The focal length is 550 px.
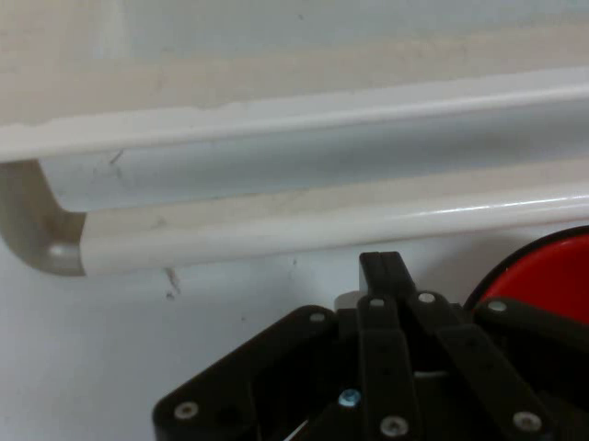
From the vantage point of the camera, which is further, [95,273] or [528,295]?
[528,295]

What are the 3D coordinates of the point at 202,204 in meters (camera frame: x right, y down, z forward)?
(-0.029, -0.005, 0.172)

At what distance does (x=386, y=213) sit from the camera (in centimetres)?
16.3

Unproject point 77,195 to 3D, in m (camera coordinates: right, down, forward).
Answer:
(-0.120, -0.014, 0.310)

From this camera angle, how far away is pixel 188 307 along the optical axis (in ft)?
0.96

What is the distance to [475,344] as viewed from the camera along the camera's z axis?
117 mm

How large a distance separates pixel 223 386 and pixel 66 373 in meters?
0.21

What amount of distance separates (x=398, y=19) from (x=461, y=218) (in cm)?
21.8

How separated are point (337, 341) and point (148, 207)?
0.08 meters

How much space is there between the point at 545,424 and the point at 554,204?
0.09 metres

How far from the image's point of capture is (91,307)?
0.29 meters

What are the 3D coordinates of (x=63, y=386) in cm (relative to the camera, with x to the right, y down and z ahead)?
(-11.8, 8.5, 28.6)

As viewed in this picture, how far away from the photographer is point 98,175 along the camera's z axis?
1.022 feet

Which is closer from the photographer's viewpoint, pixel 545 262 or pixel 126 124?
pixel 126 124

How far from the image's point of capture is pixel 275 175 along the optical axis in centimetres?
31.5

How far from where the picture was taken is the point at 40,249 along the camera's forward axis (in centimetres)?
17.0

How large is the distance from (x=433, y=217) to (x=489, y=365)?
62 millimetres

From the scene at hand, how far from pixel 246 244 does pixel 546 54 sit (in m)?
0.10

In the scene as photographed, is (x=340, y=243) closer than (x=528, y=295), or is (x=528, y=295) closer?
(x=340, y=243)

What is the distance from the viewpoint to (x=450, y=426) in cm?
10.3

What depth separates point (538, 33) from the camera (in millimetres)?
160
